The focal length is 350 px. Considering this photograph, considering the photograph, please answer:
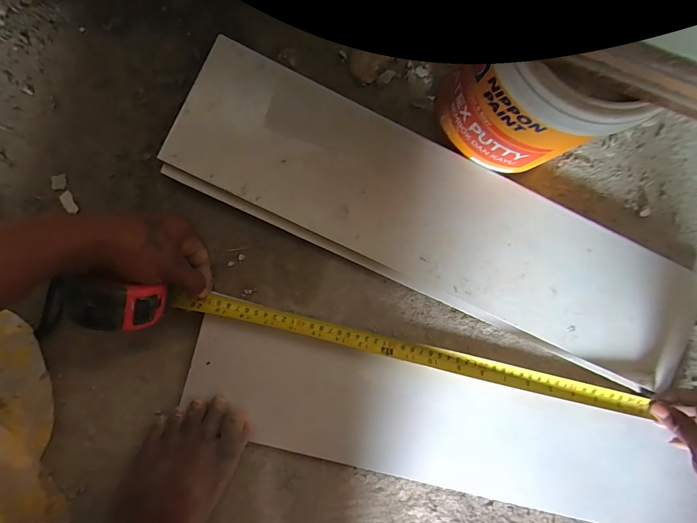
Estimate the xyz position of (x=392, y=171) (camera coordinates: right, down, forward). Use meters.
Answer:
(0.046, -0.094, 0.364)

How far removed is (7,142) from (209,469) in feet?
1.325

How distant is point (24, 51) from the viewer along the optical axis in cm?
37.7

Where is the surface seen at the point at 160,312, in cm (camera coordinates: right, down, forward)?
(-17.7, 4.7, 32.8)

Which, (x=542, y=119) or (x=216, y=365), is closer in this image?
(x=542, y=119)

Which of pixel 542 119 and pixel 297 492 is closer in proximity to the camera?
pixel 542 119

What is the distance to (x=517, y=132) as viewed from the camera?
0.958 ft

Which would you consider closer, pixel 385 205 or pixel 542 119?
pixel 542 119

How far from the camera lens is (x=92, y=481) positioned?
36.6 centimetres

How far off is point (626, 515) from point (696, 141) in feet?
1.499

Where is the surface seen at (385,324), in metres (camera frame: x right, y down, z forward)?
(0.041, 0.070, 0.389)

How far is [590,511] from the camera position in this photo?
424 millimetres

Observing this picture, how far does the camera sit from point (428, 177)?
364 millimetres

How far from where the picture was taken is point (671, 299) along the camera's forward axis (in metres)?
0.390

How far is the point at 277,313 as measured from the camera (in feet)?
1.222

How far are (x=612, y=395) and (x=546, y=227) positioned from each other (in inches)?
7.62

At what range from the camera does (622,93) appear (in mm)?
231

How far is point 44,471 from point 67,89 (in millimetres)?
402

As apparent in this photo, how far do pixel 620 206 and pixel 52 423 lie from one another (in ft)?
2.171

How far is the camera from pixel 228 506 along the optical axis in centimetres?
37.1

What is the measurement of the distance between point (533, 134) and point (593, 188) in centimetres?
18.9
